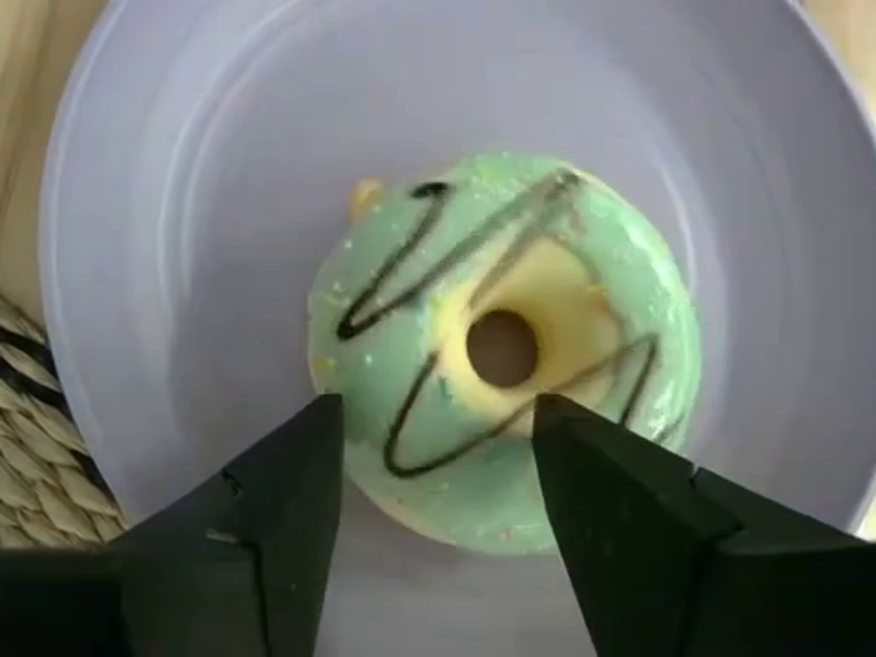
fingertip-to-white-green donut at (504,347) displacement = Right by 1.3cm, up by 0.6cm, forward by 2.3cm
TCP lateral offset to the lavender plate at (179,218) = Left by 5.8cm
the lavender plate at (179,218) axial distance ahead of gripper = 3.5cm
Wrist image vertical direction from the gripper's centerline for the lavender plate at (179,218) = Up
